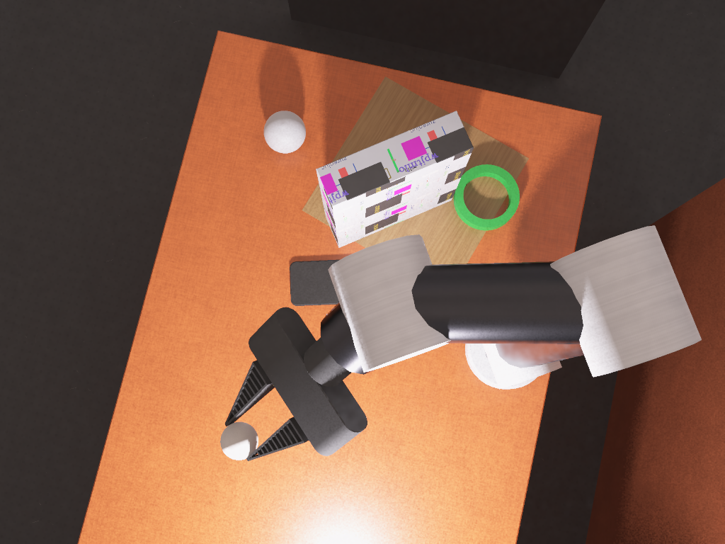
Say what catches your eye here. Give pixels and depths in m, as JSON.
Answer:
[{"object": "box", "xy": [394, 178], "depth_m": 1.103}]

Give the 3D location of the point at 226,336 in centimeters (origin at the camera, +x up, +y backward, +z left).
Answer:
(-10.0, -136.3, 21.3)

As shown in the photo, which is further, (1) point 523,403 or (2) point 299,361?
(1) point 523,403

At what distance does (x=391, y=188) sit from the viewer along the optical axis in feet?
3.719

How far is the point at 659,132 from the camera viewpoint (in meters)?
2.088

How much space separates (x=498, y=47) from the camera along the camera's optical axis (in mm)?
2015

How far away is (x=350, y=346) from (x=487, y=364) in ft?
1.797

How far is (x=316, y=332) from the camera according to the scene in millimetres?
1364

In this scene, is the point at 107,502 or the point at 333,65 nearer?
the point at 107,502

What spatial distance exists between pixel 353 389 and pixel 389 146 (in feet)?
1.383

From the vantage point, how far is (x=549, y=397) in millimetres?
1993

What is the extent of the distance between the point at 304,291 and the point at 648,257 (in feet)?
2.406

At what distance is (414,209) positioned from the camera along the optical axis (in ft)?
4.388

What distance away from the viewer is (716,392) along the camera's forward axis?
4.618 ft

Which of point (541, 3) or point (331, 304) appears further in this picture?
point (541, 3)

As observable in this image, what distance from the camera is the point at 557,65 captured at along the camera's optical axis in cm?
203.8

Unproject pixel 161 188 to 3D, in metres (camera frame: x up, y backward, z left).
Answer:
(0.198, -2.069, 0.479)

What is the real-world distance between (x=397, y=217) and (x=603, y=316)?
66.4 centimetres
